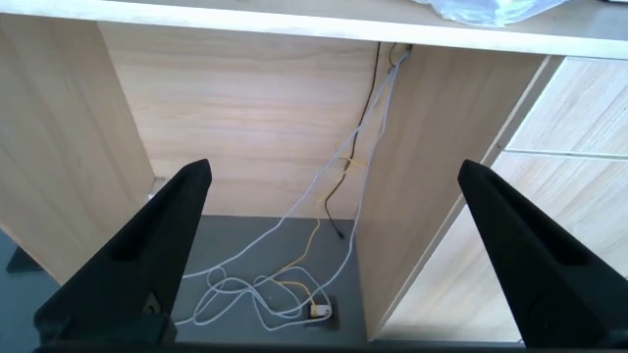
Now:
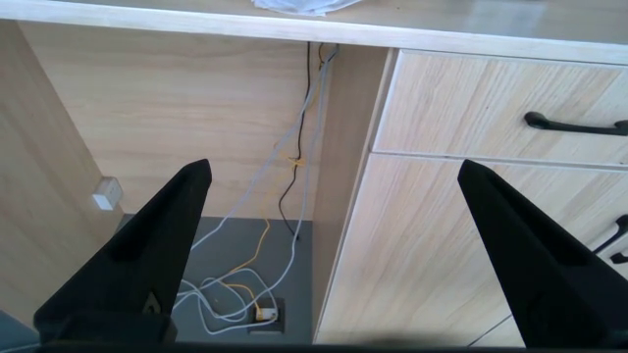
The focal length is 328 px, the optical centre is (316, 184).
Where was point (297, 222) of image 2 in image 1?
[340, 221]
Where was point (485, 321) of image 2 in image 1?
hidden
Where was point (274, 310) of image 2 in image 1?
[328, 307]
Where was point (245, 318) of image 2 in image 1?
[301, 314]
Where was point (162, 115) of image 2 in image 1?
[224, 117]
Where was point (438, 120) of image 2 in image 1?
[575, 120]
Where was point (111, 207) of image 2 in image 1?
hidden
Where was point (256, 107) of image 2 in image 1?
[317, 109]
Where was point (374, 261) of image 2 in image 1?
[464, 253]
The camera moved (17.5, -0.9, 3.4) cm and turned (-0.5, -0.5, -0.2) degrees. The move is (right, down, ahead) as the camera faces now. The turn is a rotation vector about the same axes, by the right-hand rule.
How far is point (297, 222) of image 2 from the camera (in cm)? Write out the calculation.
Match in image 1: (340, 221)
Lens distortion: small
Corrected for the turn = (340, 221) rotated by (0.5, 0.5, 0.2) degrees = (343, 218)
Parallax in x = 343 - 297 = 46 px
Pixels from centre = 343 - 316 = 27 px
Depth = (focal length * move right - pixels from centre * move ahead) / parallax = (328 * 17.5 - 27 * 3.4) / 46 = (5740 - 91.8) / 46 = 5648.2 / 46 = 122.8 cm
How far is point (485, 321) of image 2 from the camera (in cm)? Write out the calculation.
Match in image 1: hidden, so can't triangulate
Estimated depth ~ 77.9 cm
